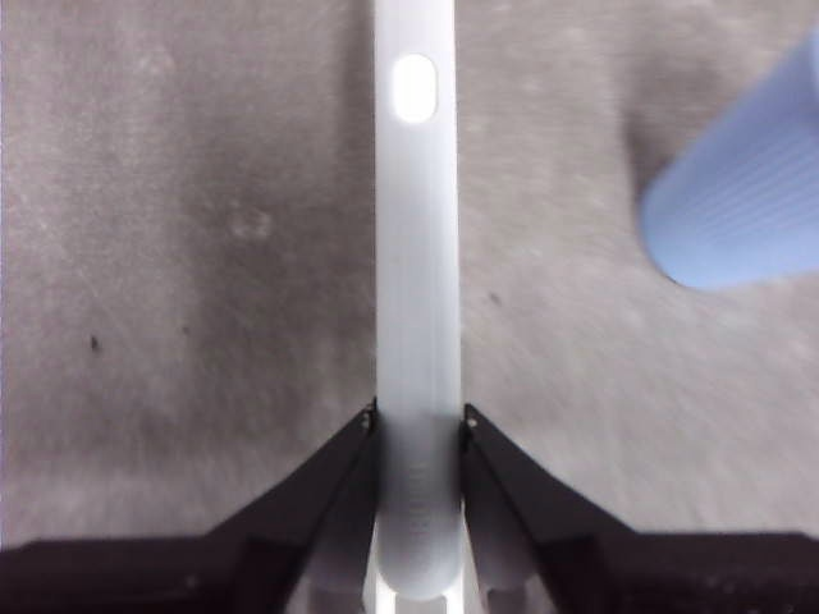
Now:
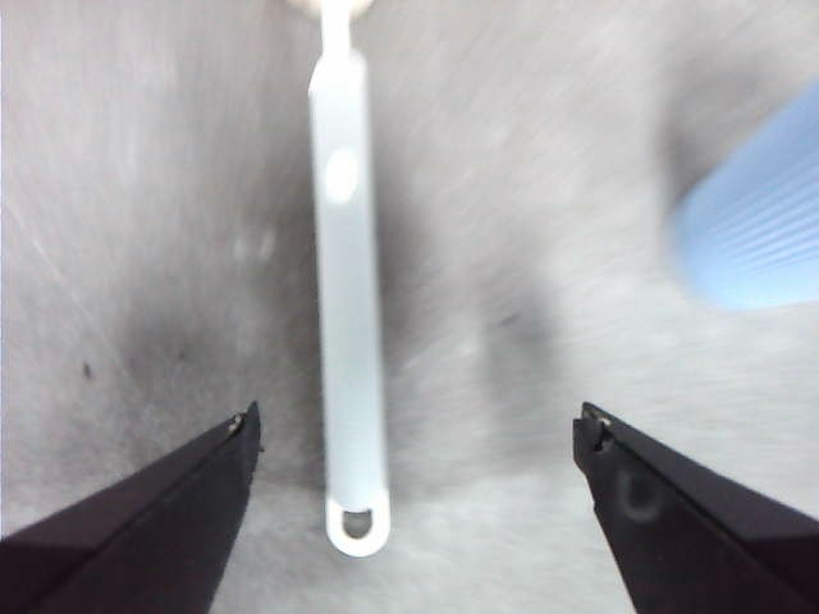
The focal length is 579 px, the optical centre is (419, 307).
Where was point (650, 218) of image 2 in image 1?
[620, 203]
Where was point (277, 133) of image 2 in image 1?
[271, 120]
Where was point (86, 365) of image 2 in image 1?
[93, 338]
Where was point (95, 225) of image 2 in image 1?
[98, 206]
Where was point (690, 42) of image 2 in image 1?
[653, 41]
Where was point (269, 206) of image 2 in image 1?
[265, 189]
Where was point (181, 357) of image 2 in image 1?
[185, 331]
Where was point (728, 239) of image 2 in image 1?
[691, 220]
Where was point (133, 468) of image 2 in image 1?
[143, 437]
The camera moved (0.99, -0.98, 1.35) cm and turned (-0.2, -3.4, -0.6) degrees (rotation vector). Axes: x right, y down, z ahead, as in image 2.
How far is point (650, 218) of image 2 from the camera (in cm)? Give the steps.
Same point in image 1: (620, 203)
Lens distortion: small
Without the rotation = (620, 203) rotated by (0.2, 3.4, 0.6) degrees = (661, 201)
Shift in y = 201 − 218 = -17 px
Pixels from centre = 201 − 307 = -106 px
Depth = (focal length × move down − pixels from centre × move ahead) / shift = (579 × (-0.98) − (-106) × 1.35) / (-17) = (-567.42 − (-143.1)) / (-17) = -424.32 / (-17) = 25.0 cm
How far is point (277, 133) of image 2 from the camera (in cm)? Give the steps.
Same point in image 1: (271, 120)
Lens distortion: small
Without the rotation = (271, 120) rotated by (0.2, 3.4, 0.6) degrees = (309, 119)
Shift in x = 309 − 277 = 32 px
Pixels from centre = 309 − 419 = -110 px
Depth = (focal length × move right − pixels from centre × move ahead) / shift = (579 × 0.99 − (-110) × 1.35) / 32 = (573.21 − (-148.5)) / 32 = 721.71 / 32 = 22.6 cm
